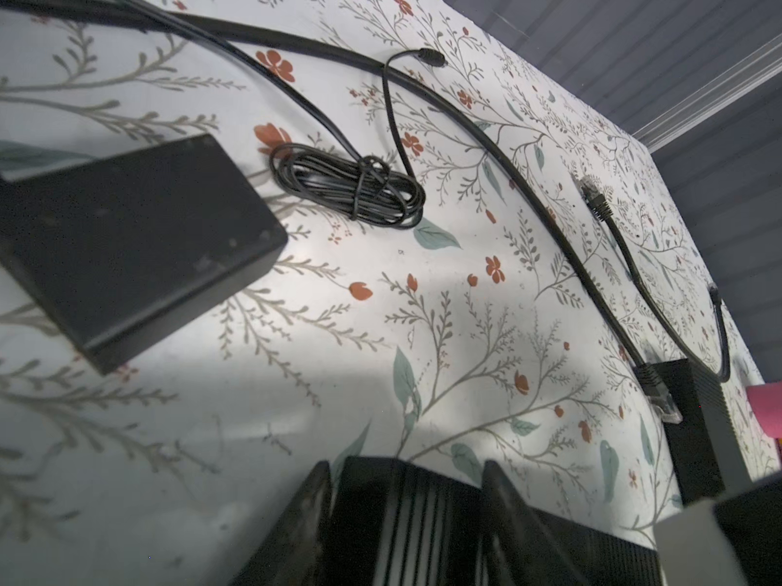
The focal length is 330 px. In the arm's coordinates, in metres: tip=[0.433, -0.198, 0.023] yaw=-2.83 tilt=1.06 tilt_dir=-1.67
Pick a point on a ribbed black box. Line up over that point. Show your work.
Ribbed black box: pixel (408, 518)
Spot straight below the gripper: (403, 483)
Gap right in the picture ≈ -0.002 m
Gap up in the picture ≈ -0.007 m
Picture right, in the arm's axes = (cos(yaw), sin(yaw)) = (cos(-2.83), sin(-2.83)) = (-0.952, -0.307)
Picture up, in the arm's axes = (-sin(yaw), cos(yaw)) = (0.307, -0.952)
Move = gap right · picture right + gap up · picture up = -0.002 · (-0.952, -0.307) + (-0.007) · (0.307, -0.952) = (0.000, 0.007) m
Goal = tip + move = (0.433, -0.198) + (0.000, 0.007) = (0.433, -0.191) m
Length of the move = √(0.000² + 0.007²) = 0.007 m
Lined up before the move (within 0.02 m)? 0.007 < 0.02, so yes
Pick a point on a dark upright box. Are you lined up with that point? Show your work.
Dark upright box: pixel (698, 446)
Spot straight below the gripper: (403, 483)
Gap right in the picture ≈ 0.252 m
Gap up in the picture ≈ 0.016 m
Picture right, in the arm's axes = (cos(yaw), sin(yaw)) = (cos(-2.83), sin(-2.83)) = (-0.952, -0.307)
Picture up, in the arm's axes = (-sin(yaw), cos(yaw)) = (0.307, -0.952)
Move = gap right · picture right + gap up · picture up = 0.252 · (-0.952, -0.307) + 0.016 · (0.307, -0.952) = (-0.235, -0.093) m
Goal = tip + move = (0.433, -0.198) + (-0.235, -0.093) = (0.198, -0.291) m
Length of the move = √((-0.235)² + (-0.093)²) = 0.253 m
Lined up (within 0.02 m)? 0.253 ≥ 0.02, so no
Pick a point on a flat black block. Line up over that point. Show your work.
Flat black block: pixel (123, 243)
Spot straight below the gripper: (403, 483)
Gap right in the picture ≈ -0.075 m
Gap up in the picture ≈ 0.043 m
Picture right, in the arm's axes = (cos(yaw), sin(yaw)) = (cos(-2.83), sin(-2.83)) = (-0.952, -0.307)
Picture up, in the arm's axes = (-sin(yaw), cos(yaw)) = (0.307, -0.952)
Move = gap right · picture right + gap up · picture up = -0.075 · (-0.952, -0.307) + 0.043 · (0.307, -0.952) = (0.085, -0.018) m
Goal = tip + move = (0.433, -0.198) + (0.085, -0.018) = (0.518, -0.216) m
Length of the move = √(0.085² + (-0.018)²) = 0.087 m
Lined up before the move (within 0.02 m)? 0.087 ≥ 0.02, so no
